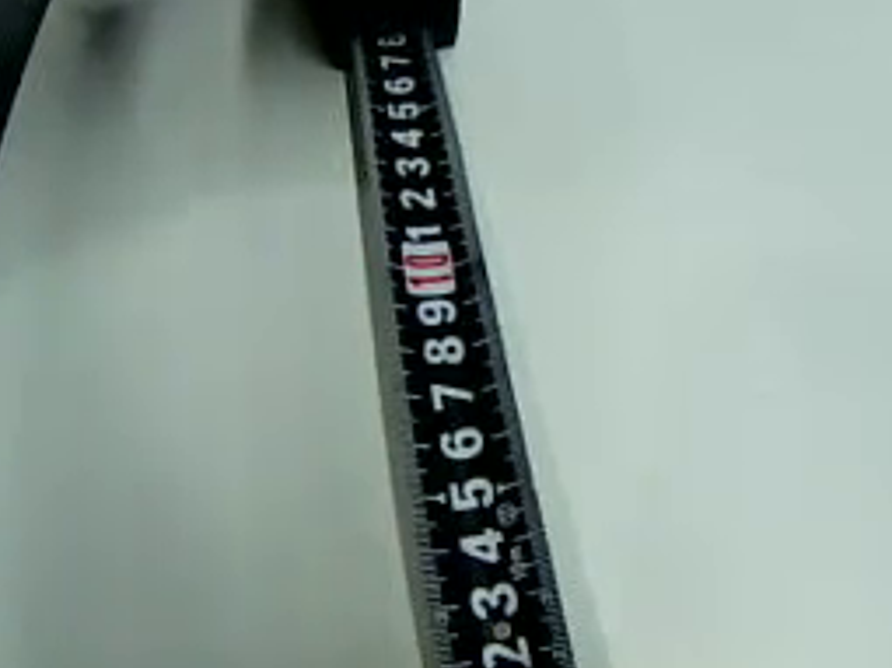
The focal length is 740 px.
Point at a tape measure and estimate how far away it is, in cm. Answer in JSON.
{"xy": [480, 571], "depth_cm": 12.6}
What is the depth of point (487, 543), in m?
0.129
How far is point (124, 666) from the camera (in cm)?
13.5
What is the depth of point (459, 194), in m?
0.168
